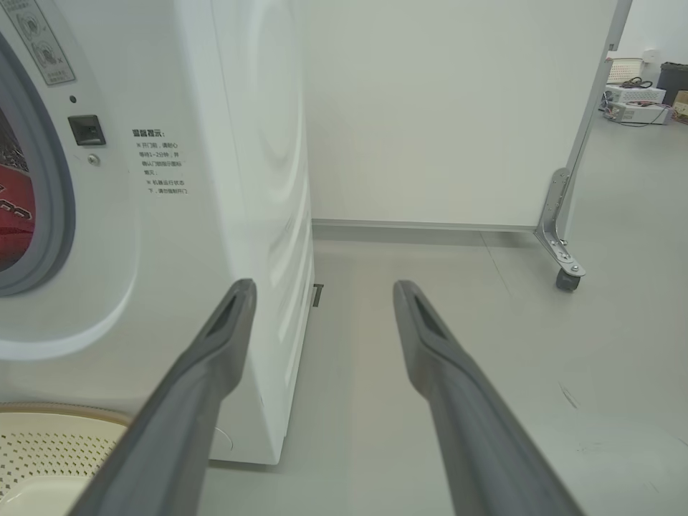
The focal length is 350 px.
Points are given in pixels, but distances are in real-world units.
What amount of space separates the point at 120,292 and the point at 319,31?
693mm

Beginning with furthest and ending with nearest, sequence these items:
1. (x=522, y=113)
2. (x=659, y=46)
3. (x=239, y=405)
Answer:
(x=659, y=46)
(x=522, y=113)
(x=239, y=405)

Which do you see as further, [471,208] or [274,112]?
[471,208]

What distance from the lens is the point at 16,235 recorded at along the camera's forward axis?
1.043 ft

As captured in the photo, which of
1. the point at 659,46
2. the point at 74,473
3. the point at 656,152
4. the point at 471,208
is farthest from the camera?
the point at 659,46

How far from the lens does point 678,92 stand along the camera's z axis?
8.160 ft

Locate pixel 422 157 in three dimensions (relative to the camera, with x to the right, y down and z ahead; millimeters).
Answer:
(185, -243, 884)

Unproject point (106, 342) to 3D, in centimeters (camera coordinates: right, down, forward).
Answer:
(-24.5, 8.6, 33.0)

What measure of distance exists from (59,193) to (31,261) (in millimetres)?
94

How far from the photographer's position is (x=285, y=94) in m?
0.476

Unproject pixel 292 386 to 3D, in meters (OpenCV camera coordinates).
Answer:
(-0.086, 0.212, 0.562)

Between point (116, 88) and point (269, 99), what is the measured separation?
20.1 cm

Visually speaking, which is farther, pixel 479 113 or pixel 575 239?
pixel 575 239

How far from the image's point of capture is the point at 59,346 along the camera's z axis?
1.146ft

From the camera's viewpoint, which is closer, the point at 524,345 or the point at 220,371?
the point at 220,371

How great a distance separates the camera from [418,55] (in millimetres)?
772

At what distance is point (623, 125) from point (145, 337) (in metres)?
2.859

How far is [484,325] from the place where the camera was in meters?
0.760

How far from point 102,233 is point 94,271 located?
0.161ft

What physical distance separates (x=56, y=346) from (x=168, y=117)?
308mm

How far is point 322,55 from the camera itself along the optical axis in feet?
2.555

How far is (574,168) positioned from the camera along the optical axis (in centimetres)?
87.6

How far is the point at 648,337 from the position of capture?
72.8cm
